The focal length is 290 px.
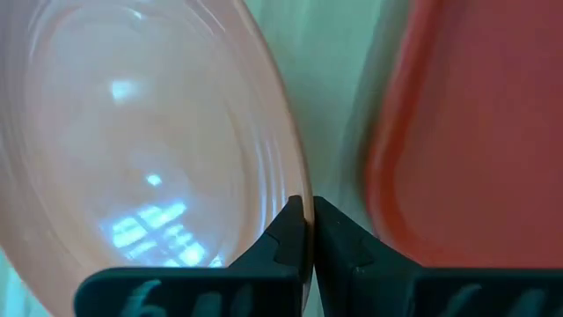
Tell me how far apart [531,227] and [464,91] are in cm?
9.9

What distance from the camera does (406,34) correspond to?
0.159 meters

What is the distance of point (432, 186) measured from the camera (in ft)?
0.610

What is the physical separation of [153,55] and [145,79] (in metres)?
0.012

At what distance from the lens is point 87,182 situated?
0.160 metres

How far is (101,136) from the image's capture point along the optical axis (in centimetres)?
15.1

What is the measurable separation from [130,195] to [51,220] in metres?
0.064

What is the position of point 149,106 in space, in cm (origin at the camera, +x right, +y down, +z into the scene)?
(-6.6, -2.7, 14.1)

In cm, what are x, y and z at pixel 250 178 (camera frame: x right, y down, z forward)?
(-1.5, 0.8, 13.1)

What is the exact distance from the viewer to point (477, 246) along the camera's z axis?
0.187 meters

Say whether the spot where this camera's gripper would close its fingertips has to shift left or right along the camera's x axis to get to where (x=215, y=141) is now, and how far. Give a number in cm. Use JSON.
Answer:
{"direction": "left", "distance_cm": 4.2}

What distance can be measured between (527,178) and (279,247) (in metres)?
0.193

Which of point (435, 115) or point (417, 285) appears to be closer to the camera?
point (417, 285)

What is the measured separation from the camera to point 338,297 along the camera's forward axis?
0.230 ft

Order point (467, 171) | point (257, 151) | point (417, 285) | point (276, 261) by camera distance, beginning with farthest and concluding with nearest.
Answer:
point (467, 171), point (257, 151), point (276, 261), point (417, 285)

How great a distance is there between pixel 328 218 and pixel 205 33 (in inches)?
3.72

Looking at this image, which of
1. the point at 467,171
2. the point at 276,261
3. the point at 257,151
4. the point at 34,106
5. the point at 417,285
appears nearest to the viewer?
the point at 417,285

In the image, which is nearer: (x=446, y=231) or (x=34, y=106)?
(x=34, y=106)

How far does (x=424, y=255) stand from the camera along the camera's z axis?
0.182m

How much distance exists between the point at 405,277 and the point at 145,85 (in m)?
0.141

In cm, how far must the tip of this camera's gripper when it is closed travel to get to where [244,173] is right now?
3.8

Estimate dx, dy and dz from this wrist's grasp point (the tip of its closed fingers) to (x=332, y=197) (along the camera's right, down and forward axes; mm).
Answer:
(23, 6, 87)

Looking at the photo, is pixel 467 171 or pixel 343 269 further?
pixel 467 171

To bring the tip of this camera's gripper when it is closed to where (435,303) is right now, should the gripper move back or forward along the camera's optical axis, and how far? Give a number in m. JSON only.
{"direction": "back", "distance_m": 0.073}

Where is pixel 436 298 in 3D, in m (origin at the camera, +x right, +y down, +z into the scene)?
(0.020, 0.018, 0.037)

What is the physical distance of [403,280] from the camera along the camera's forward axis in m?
0.040

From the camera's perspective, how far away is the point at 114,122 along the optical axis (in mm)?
148
